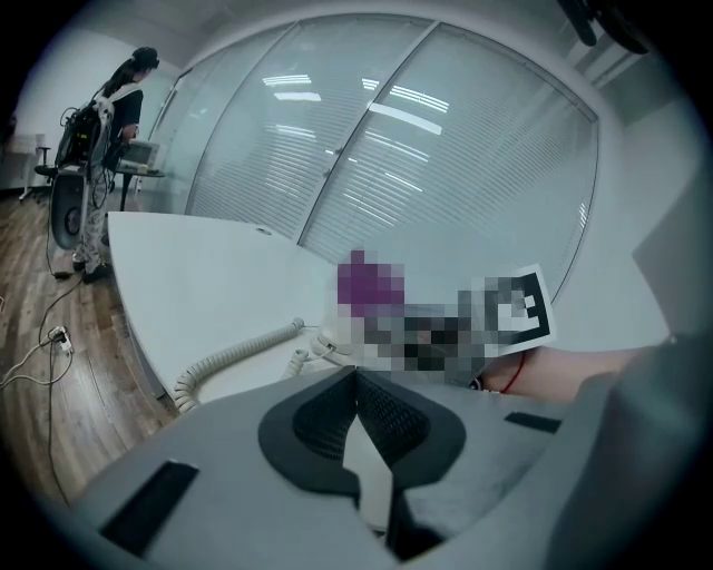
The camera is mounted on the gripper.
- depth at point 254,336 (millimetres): 186
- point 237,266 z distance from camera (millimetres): 306
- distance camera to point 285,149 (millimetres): 638
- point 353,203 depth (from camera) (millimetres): 627
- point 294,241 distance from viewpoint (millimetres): 683
